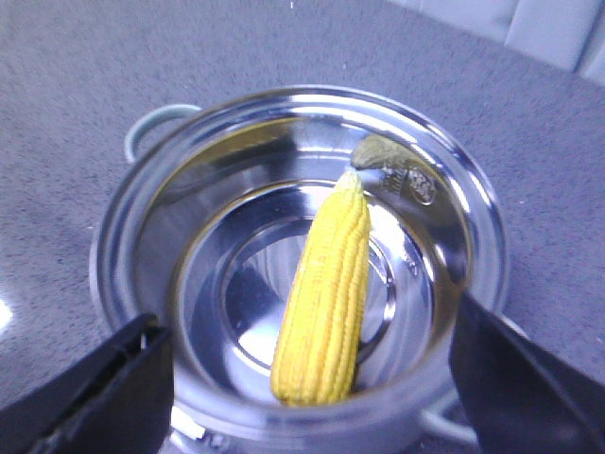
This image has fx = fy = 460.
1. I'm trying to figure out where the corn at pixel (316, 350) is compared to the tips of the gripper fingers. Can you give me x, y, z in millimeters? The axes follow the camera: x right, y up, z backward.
6, -37, -123
